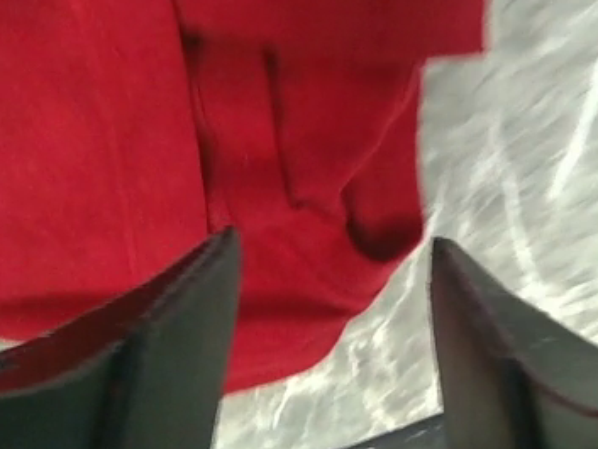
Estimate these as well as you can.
For this image, determine the depth of point [139, 136]. Measure in m. Answer: 0.191
depth from camera for point [207, 427]
Measure in m. Answer: 0.125
Based on this photo, what's the distance between point [495, 341] and point [207, 427] (m)? Answer: 0.061
